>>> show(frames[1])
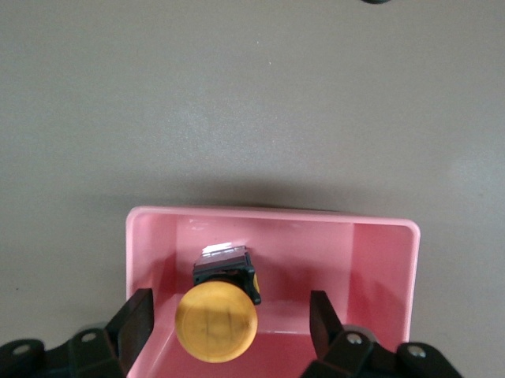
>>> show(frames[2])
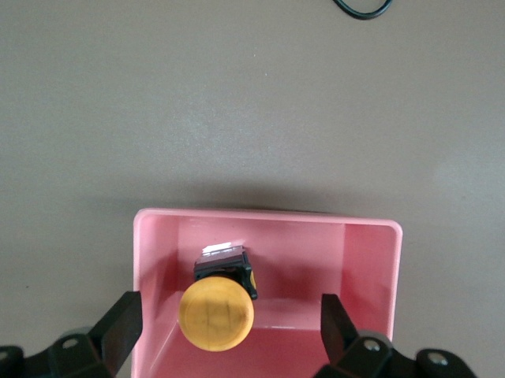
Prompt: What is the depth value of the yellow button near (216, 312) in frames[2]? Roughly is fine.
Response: 15 centimetres

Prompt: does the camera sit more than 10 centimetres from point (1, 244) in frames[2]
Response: Yes

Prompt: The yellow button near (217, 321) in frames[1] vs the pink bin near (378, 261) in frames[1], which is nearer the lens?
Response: The yellow button

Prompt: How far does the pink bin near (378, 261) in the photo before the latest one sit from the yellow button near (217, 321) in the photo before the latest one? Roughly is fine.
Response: 10 centimetres

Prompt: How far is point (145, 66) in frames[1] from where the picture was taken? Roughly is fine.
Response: 21 centimetres

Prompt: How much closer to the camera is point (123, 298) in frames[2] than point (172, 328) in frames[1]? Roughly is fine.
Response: 7 centimetres

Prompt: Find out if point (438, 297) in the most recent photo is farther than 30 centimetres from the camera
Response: No

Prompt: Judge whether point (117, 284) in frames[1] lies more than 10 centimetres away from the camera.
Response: Yes

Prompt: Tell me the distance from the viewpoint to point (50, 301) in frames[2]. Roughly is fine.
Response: 23 centimetres

